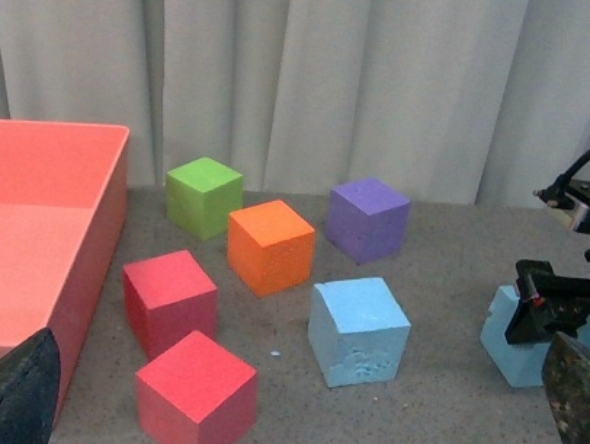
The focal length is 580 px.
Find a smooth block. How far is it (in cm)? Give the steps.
Pixel: (196, 390)
Opposite edges: (155, 439), (237, 356)
Apparent size = √((237 - 155)² + (439 - 356)²) = 117 px
Actual size ≈ 8.1 cm
Distance from the camera = focal length × actual size / apparent size = 580 × 8.1 / 117 = 40.2 cm
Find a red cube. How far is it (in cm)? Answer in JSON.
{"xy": [172, 296], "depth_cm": 45.4}
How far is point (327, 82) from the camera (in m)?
0.64
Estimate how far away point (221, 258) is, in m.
0.60
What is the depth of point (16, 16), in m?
0.61
